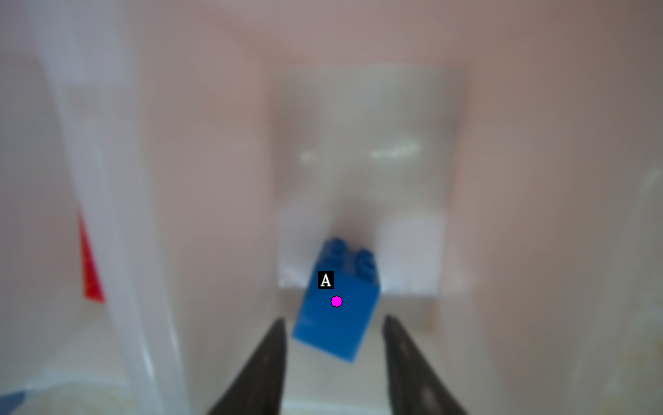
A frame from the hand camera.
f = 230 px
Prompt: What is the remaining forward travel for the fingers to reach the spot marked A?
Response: 1.6 cm

